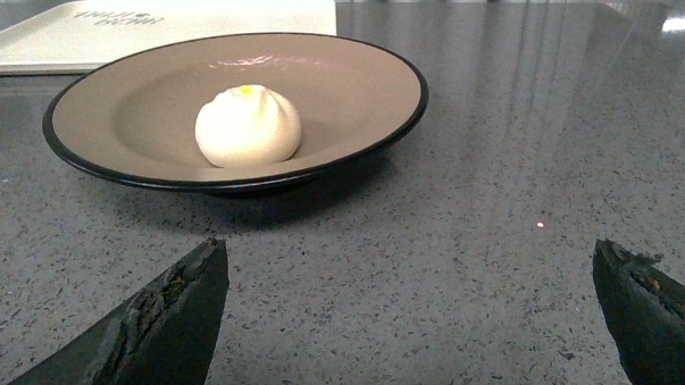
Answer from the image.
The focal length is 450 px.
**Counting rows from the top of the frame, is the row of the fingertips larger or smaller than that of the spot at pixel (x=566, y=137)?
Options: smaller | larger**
larger

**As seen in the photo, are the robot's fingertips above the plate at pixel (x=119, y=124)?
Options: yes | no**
no

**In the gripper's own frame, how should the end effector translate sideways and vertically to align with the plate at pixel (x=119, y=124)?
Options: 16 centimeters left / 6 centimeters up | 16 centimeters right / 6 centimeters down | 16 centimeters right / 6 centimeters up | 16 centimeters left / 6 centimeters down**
16 centimeters left / 6 centimeters down

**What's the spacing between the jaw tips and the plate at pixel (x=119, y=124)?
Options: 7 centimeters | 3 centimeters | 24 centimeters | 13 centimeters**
24 centimeters

